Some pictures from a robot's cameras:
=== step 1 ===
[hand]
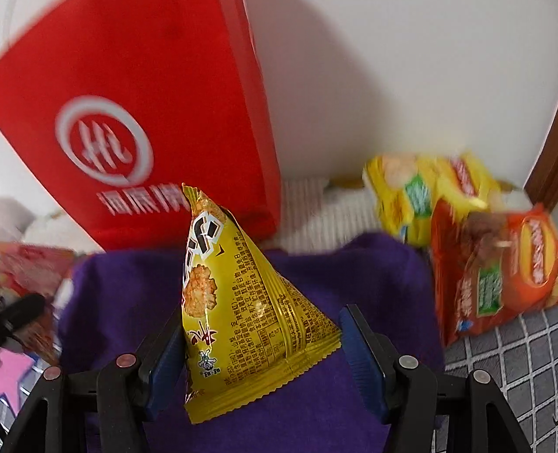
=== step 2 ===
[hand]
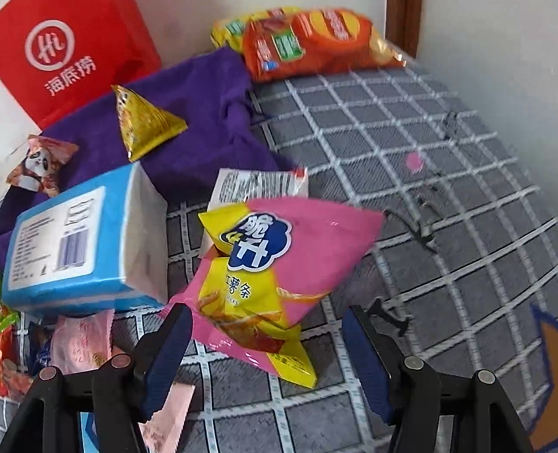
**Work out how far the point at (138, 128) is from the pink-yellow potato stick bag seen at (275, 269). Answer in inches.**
8.4 inches

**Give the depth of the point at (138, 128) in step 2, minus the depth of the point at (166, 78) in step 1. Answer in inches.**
3.8 inches

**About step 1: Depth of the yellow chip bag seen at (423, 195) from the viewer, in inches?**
8.9 inches

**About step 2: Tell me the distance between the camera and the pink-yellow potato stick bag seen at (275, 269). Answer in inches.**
4.4 inches

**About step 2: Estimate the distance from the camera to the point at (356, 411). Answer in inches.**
4.7 inches

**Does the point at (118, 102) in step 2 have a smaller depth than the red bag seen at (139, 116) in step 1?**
no

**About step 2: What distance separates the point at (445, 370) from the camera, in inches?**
4.8 inches

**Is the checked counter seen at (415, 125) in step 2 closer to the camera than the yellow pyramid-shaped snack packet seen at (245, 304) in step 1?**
no

